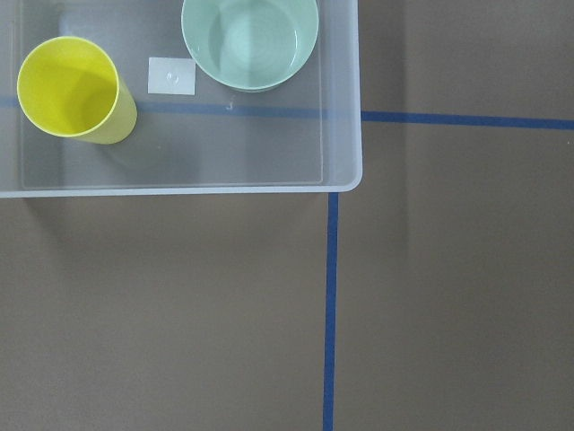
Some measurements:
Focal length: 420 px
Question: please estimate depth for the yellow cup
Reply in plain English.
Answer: The yellow cup is at a depth of 0.376 metres.

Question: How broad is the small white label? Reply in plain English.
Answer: Measured across, the small white label comes to 0.045 metres.

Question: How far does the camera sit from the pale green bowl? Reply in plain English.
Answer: The distance from the camera to the pale green bowl is 0.407 metres.

